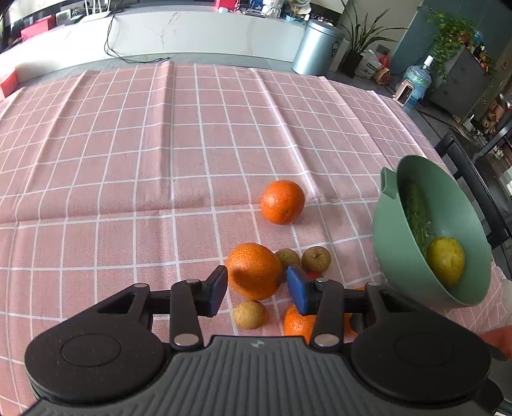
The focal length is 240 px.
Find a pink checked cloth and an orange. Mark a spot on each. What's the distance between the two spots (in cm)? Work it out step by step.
Pink checked cloth: at (132, 173), depth: about 22.7 cm
Orange: at (283, 198), depth: about 21.2 cm
Difference in the image plane: about 15.9 cm
Depth difference = 22.7 - 21.2 = 1.5 cm
Distance = sqrt(difference in the image plane^2 + depth difference^2) = sqrt(15.9^2 + 1.5^2) = 16.0 cm
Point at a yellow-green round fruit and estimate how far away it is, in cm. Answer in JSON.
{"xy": [251, 315], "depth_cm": 16.9}
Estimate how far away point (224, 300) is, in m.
0.188
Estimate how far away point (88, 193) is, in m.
0.202
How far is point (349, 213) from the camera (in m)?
0.270
